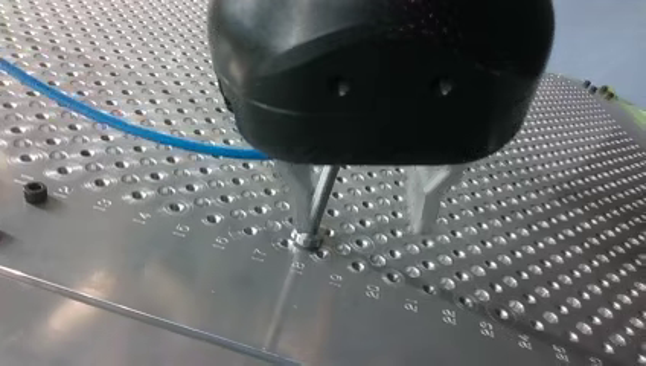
<question>Can you measure the point at (207,287) to the thin post at (323,189)? Reply in plain English.</question>
<answer>A string stretched from the point at (207,287) to the thin post at (323,189) would measure 7.2 centimeters.</answer>
<question>Is it more than 30 centimeters from the camera to the thin post at (323,189)?</question>
<answer>no</answer>
<question>Between the point at (19,194) and the point at (241,349), what's closest to the camera? Reply in plain English.</question>
<answer>Between the point at (19,194) and the point at (241,349), the one closer to the camera is the point at (241,349).</answer>
<question>What's the range from the camera to the point at (207,287)? Reply in plain English.</question>
<answer>The point at (207,287) lies at roughly 20.8 centimeters from the camera.</answer>
<question>camera to the point at (628,127) distance pls
Reply in plain English.</question>
<answer>The z-distance from the camera to the point at (628,127) is 62.8 centimeters.</answer>
<question>Who's farther from the camera here, the point at (110,211) or the point at (474,197)? Reply in plain English.</question>
<answer>As for the point at (110,211) and the point at (474,197), the farther away is the point at (474,197).</answer>
